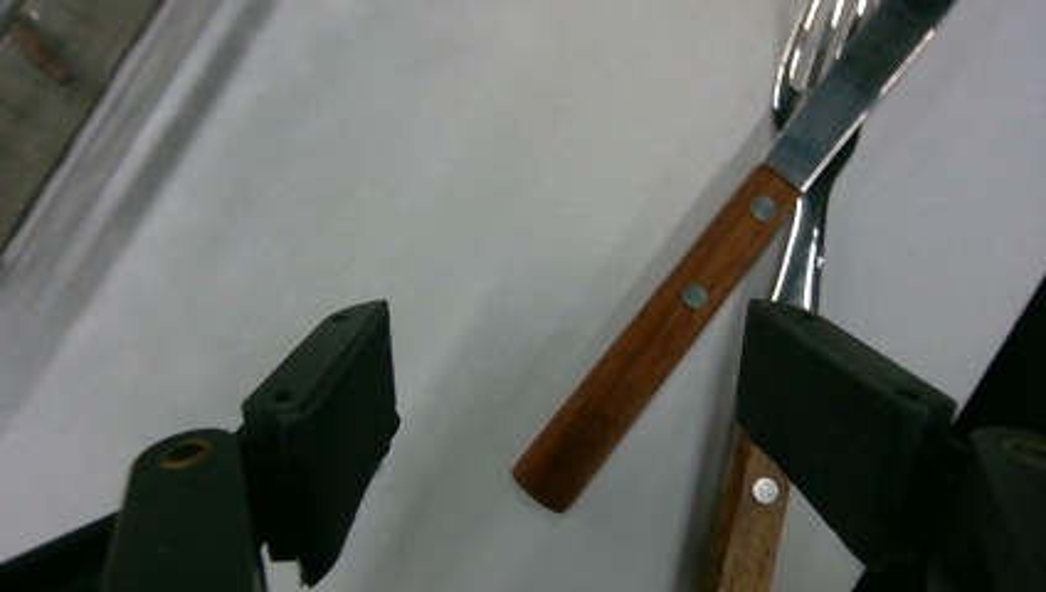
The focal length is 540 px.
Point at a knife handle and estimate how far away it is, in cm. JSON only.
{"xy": [563, 457], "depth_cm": 13.3}
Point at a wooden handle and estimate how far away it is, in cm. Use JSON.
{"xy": [751, 521], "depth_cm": 13.1}
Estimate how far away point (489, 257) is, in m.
0.14
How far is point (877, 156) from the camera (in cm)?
14.1
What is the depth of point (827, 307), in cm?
13.9
